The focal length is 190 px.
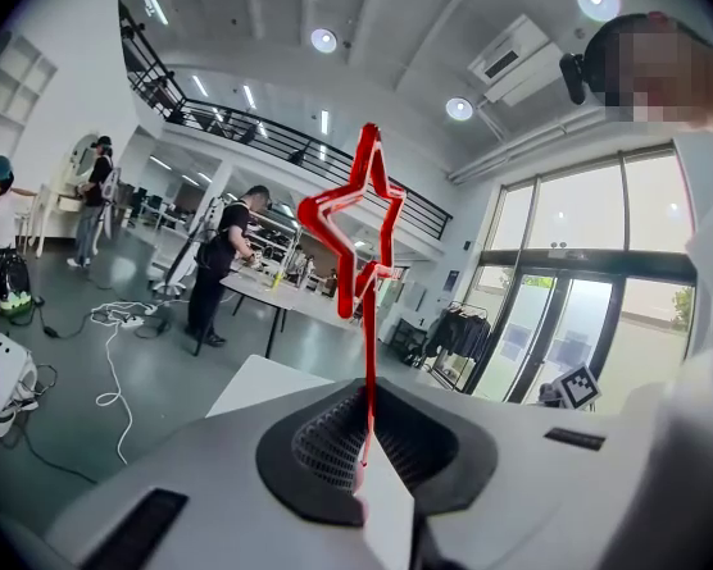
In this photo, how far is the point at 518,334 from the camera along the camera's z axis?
2.27 m

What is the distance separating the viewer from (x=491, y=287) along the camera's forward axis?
3076mm

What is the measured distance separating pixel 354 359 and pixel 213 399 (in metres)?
2.12

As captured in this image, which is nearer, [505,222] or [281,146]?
[505,222]

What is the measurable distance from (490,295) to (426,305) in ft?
4.57

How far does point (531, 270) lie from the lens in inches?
92.88

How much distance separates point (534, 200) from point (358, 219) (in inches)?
135.50

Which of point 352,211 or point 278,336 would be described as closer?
point 278,336

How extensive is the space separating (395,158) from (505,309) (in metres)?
4.07

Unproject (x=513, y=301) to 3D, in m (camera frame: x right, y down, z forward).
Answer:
(2.488, 0.269, 2.552)

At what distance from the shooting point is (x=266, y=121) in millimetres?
3446

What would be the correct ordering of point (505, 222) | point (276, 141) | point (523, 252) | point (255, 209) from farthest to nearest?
point (276, 141), point (505, 222), point (523, 252), point (255, 209)

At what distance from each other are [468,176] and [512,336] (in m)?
3.81

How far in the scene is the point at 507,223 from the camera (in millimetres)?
3181

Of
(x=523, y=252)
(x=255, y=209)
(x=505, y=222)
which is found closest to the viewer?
(x=255, y=209)

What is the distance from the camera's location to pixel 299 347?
253.0cm

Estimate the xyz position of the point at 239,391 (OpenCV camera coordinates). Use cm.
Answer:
(-34.7, 31.2, 48.4)

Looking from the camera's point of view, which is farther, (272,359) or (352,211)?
(352,211)

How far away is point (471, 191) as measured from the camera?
403.4cm

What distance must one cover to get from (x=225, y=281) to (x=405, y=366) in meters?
3.09

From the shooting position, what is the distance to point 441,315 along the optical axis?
323.4 cm

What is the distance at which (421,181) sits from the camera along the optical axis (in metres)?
4.30

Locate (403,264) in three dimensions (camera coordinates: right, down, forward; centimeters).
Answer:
(147.5, -65.1, 598.8)
